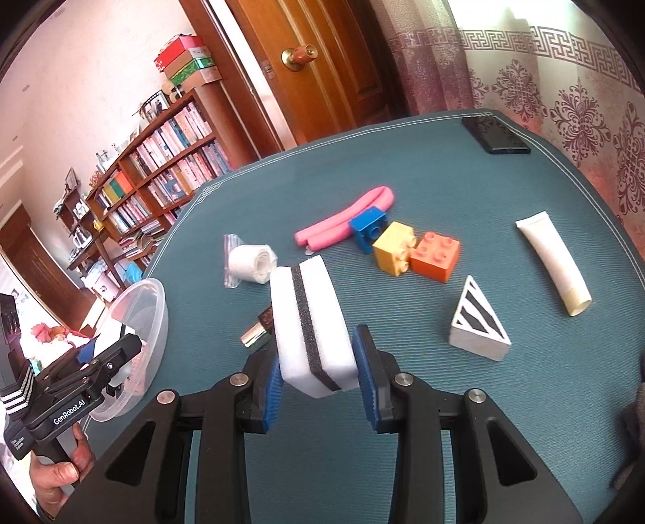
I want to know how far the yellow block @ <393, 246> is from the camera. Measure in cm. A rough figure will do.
Approx. 18 cm
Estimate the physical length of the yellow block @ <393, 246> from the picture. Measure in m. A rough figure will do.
Approx. 0.04 m
